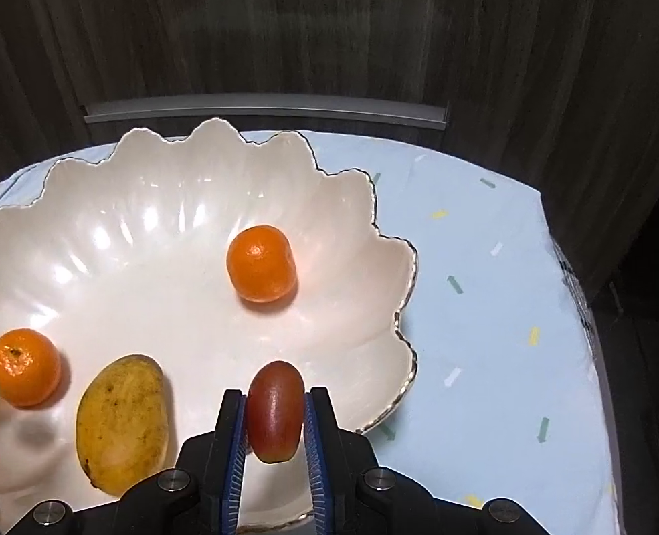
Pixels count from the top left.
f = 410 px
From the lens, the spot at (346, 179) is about 9.6 in away.
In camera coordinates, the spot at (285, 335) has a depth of 9.5 in.
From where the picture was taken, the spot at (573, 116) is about 20.1 in away.
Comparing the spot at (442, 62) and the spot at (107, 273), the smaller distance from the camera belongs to the spot at (107, 273).
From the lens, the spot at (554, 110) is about 20.1 in away.
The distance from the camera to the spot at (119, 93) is 21.9 in.
